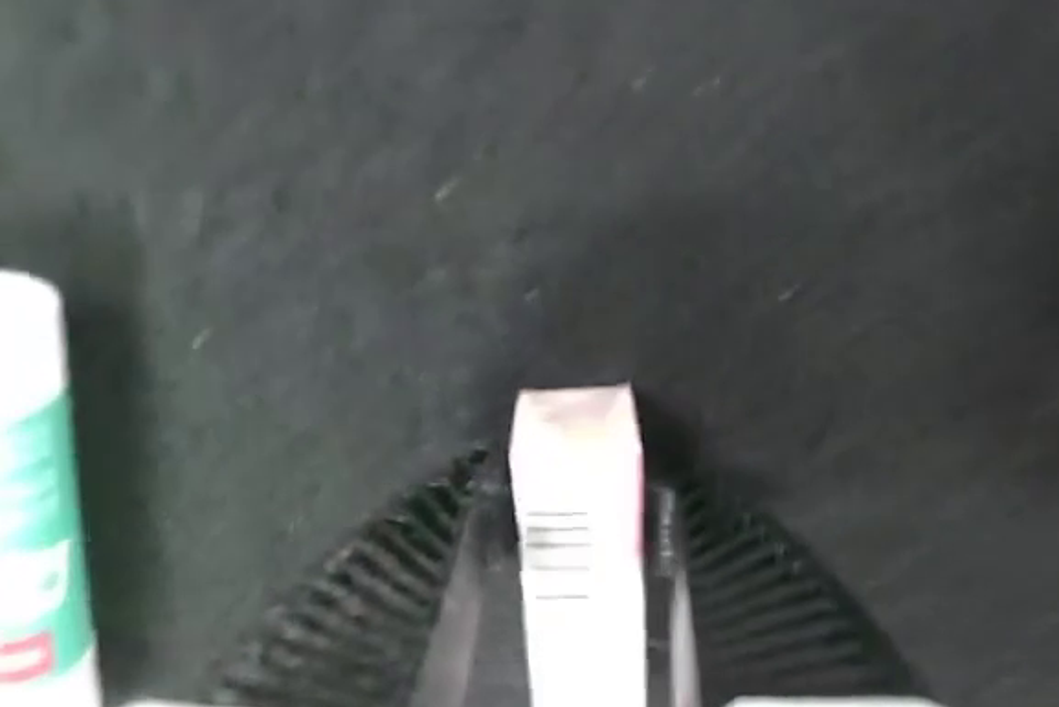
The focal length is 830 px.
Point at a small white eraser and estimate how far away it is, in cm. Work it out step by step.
Location: (575, 570)
Opposite edges: (521, 581), (642, 576)
Apparent span = √((642 − 521)² + (581 − 576)²) = 121 px
True span ≈ 1.7 cm
Distance = focal length × true span / apparent span = 830 × 1.7 / 121 = 11.7 cm
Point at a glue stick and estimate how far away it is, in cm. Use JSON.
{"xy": [39, 513], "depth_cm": 11.7}
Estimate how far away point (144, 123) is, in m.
0.098
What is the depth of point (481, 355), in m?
0.110
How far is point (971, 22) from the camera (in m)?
0.087
